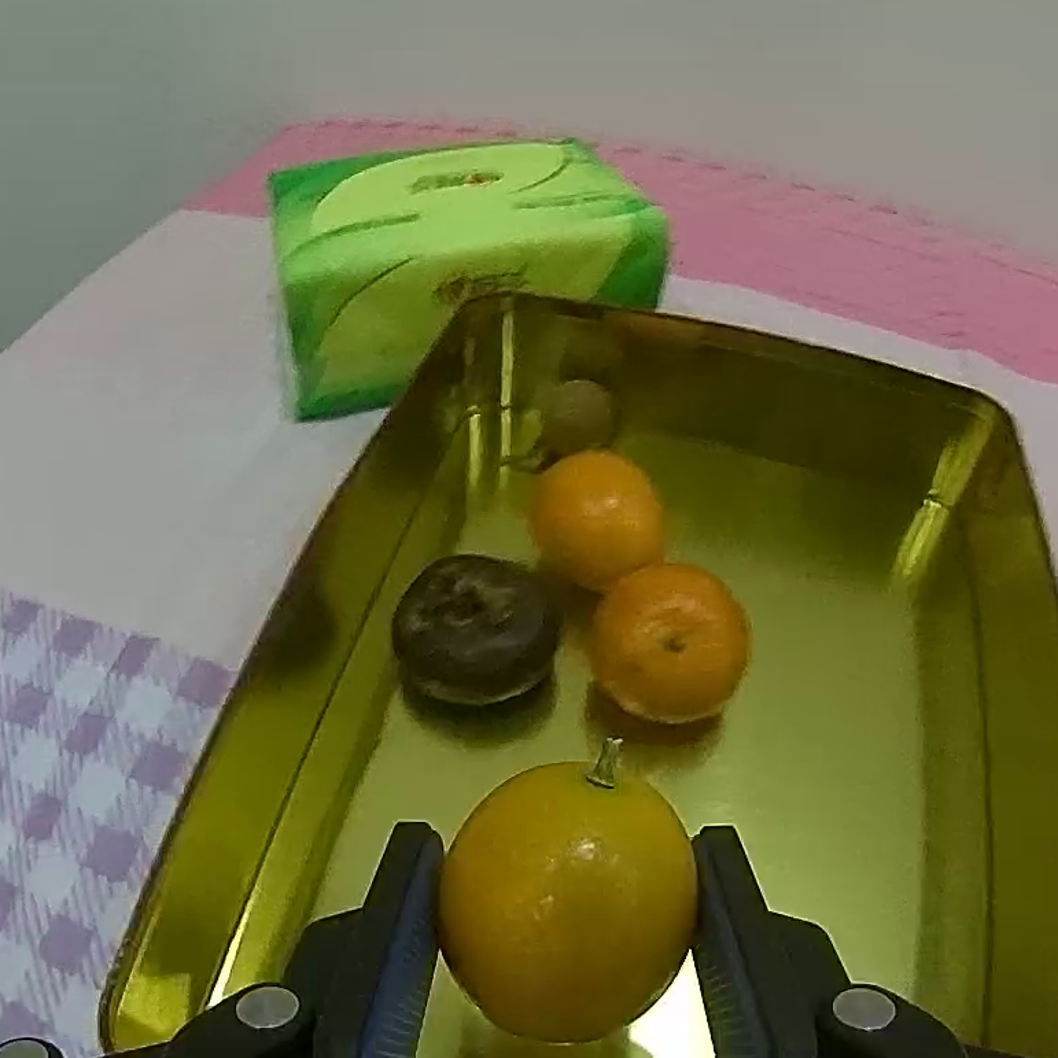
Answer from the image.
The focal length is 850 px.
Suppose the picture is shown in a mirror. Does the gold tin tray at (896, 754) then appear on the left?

Yes.

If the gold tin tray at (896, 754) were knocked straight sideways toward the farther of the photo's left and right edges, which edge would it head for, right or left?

Left.

